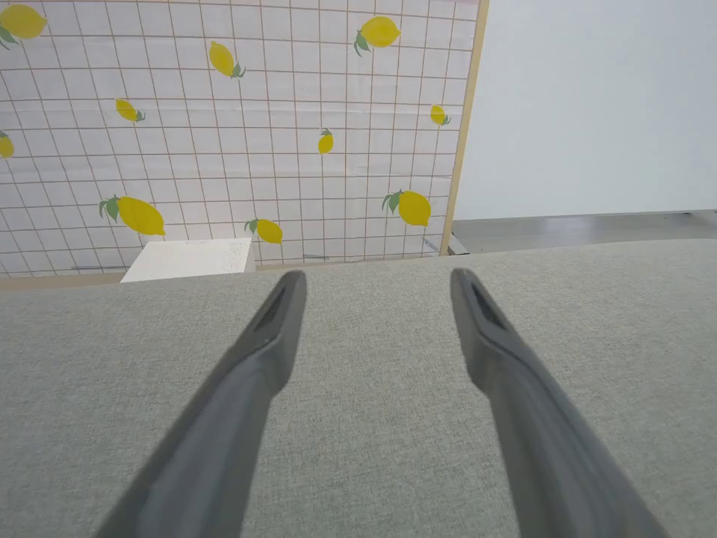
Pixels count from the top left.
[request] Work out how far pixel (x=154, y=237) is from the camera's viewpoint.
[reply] Seen from the camera, pixel (x=154, y=237) lies at a depth of 31.4 in.
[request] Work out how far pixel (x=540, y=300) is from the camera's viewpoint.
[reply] Seen from the camera, pixel (x=540, y=300) lies at a depth of 11.9 in.
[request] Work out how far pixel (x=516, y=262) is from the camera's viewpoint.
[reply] Seen from the camera, pixel (x=516, y=262) lies at a depth of 14.5 in.
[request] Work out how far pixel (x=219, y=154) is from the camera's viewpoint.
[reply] Seen from the camera, pixel (x=219, y=154) lies at a depth of 28.4 in.
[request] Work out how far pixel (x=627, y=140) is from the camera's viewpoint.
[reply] Seen from the camera, pixel (x=627, y=140) lies at a depth of 40.4 in.
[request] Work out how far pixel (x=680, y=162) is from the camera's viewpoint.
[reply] Seen from the camera, pixel (x=680, y=162) lies at a depth of 43.4 in.
